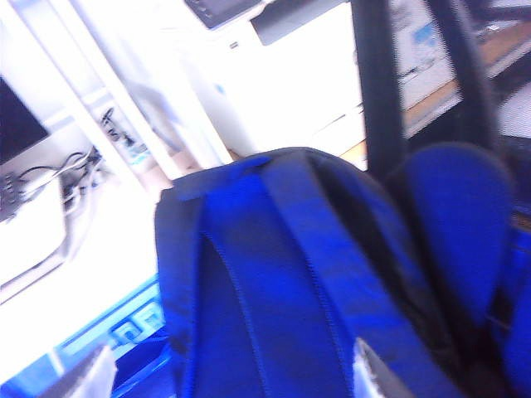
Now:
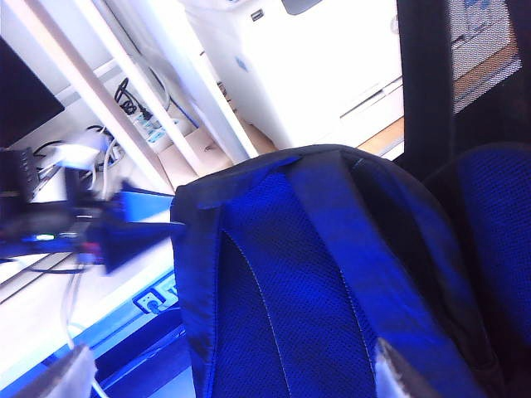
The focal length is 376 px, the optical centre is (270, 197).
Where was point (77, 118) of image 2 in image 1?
[62, 144]
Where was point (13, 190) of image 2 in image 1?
moved
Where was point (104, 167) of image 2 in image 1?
[88, 191]
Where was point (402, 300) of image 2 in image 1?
[363, 284]
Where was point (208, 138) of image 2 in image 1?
[190, 159]
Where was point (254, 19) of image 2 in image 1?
[232, 47]
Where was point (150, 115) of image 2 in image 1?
[133, 142]
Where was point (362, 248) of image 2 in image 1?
[327, 236]
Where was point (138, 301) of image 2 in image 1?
[116, 331]
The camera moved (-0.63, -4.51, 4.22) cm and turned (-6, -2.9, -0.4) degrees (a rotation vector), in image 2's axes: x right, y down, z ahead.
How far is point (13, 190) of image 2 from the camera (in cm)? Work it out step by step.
Match in image 1: it moved, so can't triangulate
Depth by eye ≈ 39.4 cm
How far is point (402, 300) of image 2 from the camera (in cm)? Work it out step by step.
Match in image 1: (363, 284)
Lens distortion: small
Corrected for the turn = (363, 284) rotated by (6, 2.9, 0.4) degrees = (381, 245)
Parallax in y = 245 - 300 = -55 px
Pixels from centre = 245 - 197 = 48 px
Depth = (focal length × move down - pixels from centre × move ahead) / parallax = (376 × (-4.51) - 48 × 4.22) / (-55) = (-1695.76 - 202.56) / (-55) = -1898.32 / (-55) = 34.5 cm
